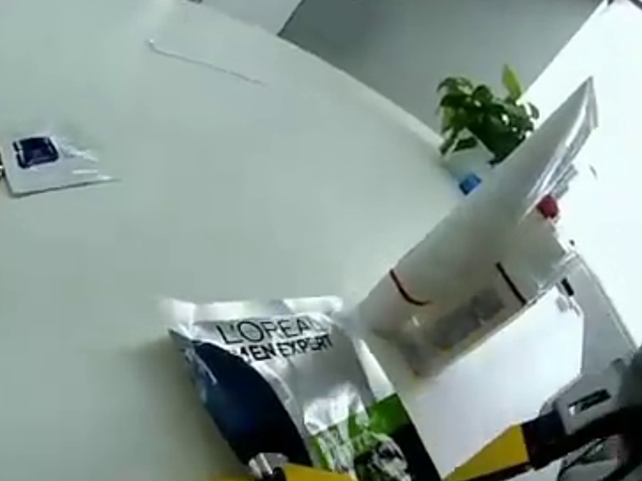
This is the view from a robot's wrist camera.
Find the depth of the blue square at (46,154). About 15.8 centimetres.
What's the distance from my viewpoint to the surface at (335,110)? About 61.1 centimetres.
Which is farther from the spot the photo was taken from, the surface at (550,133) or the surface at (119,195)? The surface at (119,195).
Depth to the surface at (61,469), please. About 7.4 centimetres.
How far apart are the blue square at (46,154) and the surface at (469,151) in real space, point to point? About 98.9 centimetres.
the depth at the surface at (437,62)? About 254.4 centimetres.
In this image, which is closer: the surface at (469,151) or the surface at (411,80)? The surface at (469,151).
